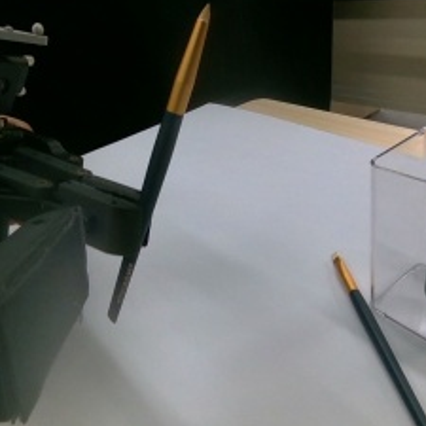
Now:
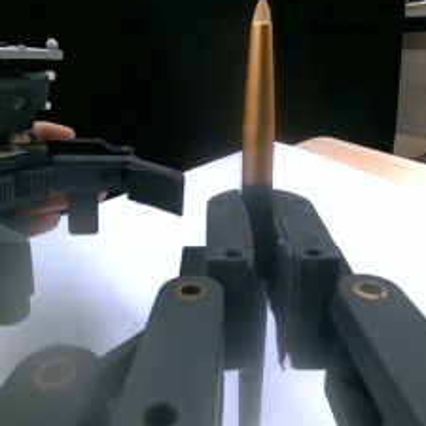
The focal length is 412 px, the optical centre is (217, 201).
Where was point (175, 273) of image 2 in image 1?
hidden
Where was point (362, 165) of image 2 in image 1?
[297, 120]
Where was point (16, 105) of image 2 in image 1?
moved
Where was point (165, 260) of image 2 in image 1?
hidden
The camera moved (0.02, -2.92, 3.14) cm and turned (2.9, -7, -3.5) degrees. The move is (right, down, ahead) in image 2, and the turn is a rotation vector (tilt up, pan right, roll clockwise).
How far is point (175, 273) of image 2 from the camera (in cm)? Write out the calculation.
In image 1: hidden, so can't triangulate
Estimated depth ≈ 36.4 cm
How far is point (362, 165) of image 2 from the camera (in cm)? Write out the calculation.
In image 1: (297, 120)
Lens distortion: small
Without the rotation = (297, 120) rotated by (-2.9, 7, 3.5) degrees = (354, 146)
Parallax in y = 146 - 165 = -19 px
Pixels from centre = 146 - 201 = -55 px
Depth = (focal length · move down - pixels from centre · move ahead) / parallax = (412 · (-2.92) - (-55) · 3.14) / (-19) = (-1203.04 - (-172.7)) / (-19) = -1030.34 / (-19) = 54.2 cm
